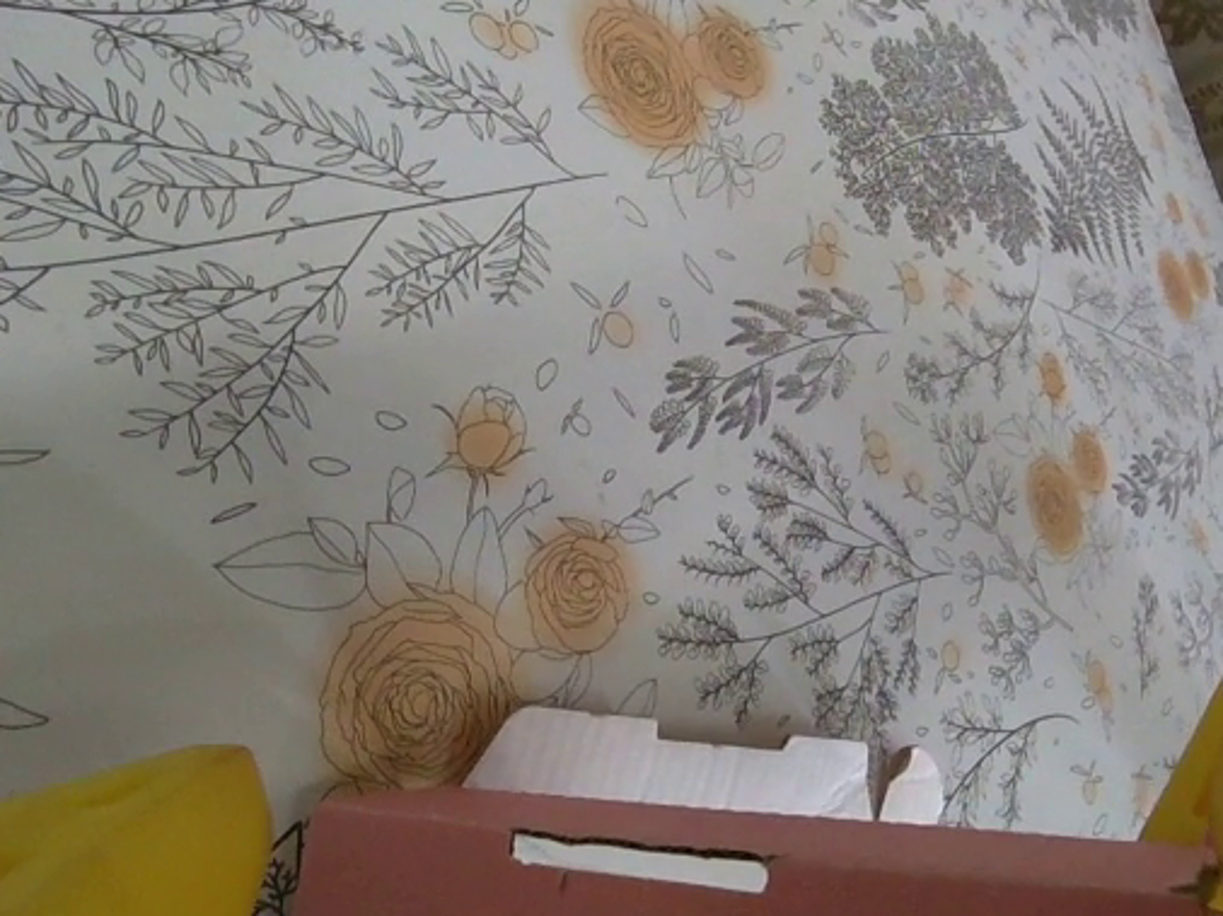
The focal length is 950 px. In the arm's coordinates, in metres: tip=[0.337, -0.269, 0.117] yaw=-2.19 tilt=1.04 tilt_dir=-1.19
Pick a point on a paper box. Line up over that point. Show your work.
Paper box: pixel (445, 900)
Where the gripper would land: (405, 787)
Error right in the image ≈ 0.000 m
Error up in the image ≈ -0.015 m
Image right, in the arm's axes = (cos(yaw), sin(yaw)) = (cos(-2.19), sin(-2.19)) = (-0.580, -0.814)
Image up, in the arm's axes = (-sin(yaw), cos(yaw)) = (0.814, -0.580)
Move = error right * image right + error up * image up = 0.000 * (-0.580, -0.814) + (-0.015) * (0.814, -0.580) = (-0.012, 0.009) m
Goal = tip + move = (0.337, -0.269) + (-0.012, 0.009) = (0.325, -0.260) m
Length of the move = sqrt((-0.012)^2 + 0.009^2) = 0.015 m
Lined up to begin with (within 0.02 m)? 0.015 < 0.02, so yes
